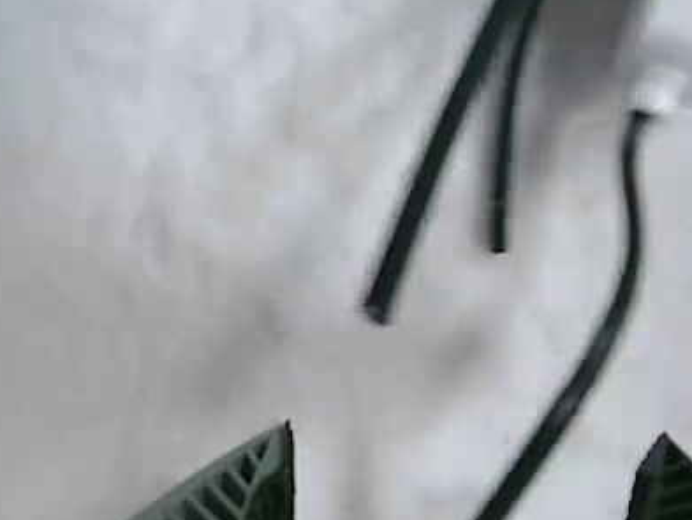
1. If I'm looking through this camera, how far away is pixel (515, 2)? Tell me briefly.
About 13.2 cm from the camera.
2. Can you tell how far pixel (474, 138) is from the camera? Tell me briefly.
Roughly 15.4 cm.
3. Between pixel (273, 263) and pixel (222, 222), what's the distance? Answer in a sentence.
That's roughly 1.3 cm.
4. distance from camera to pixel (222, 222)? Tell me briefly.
Estimated at 15.8 cm.
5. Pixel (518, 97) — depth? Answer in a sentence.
It's 15.2 cm away.
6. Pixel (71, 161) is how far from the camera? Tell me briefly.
16.1 cm or so.
